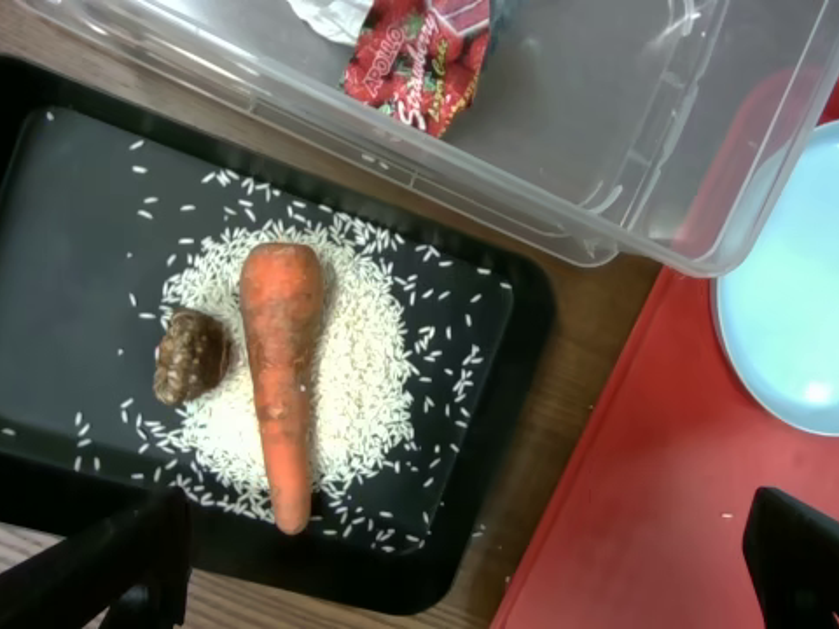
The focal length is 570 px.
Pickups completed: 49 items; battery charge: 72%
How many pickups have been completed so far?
49 items
How far apart sideways are the gripper tips and the carrot at (284, 374), and in what direction?
9 cm left
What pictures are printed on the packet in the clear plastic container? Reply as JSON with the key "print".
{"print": "strawberries"}
The black tray at (20, 210): how do the jaws need to move on all three axes to get there?
21 cm left; 0 cm up; 18 cm forward
I'd like the distance from the camera to the carrot at (284, 374).
26 cm
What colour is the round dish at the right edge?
Pale blue
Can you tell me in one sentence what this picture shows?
A carrot and a small brown lumpy object rest on a pile of white grains in a black tray, with a clear plastic container, a red surface and a pale blue round dish nearby.
